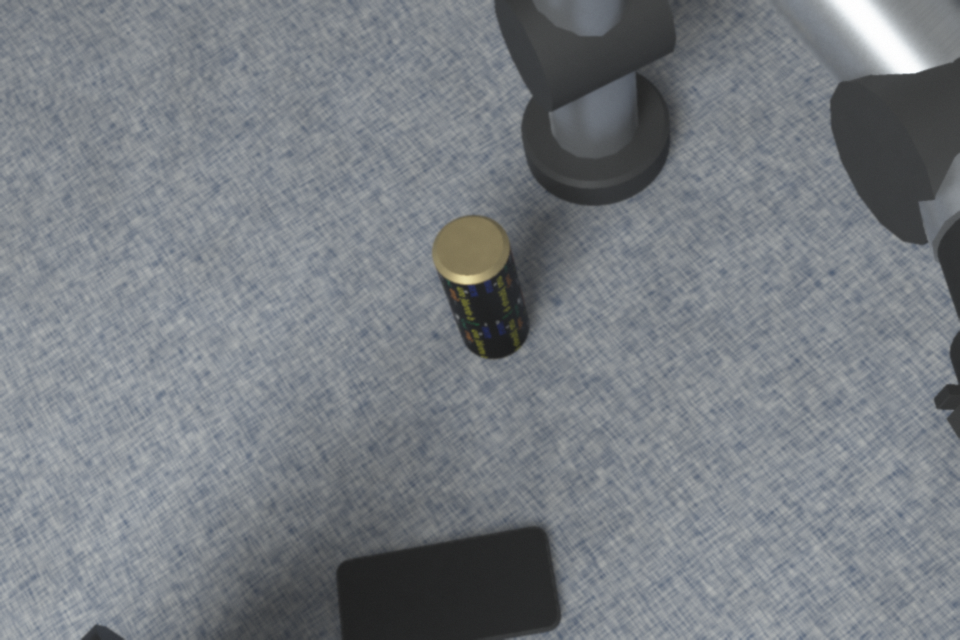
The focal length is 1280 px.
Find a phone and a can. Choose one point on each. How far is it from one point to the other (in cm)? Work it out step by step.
Phone: at (452, 590), depth ~ 88.4 cm
Can: at (482, 285), depth ~ 85.1 cm
Offset in the image plane ~ 21.2 cm
Depth offset = 88.4 - 85.1 = 3.3 cm
Distance = sqrt(offset in the image plane**2 + depth offset**2) = sqrt(21.2**2 + 3.3**2) = 21.5 cm
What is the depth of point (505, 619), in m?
0.871
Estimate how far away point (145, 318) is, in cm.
102.3
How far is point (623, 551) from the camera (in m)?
0.888
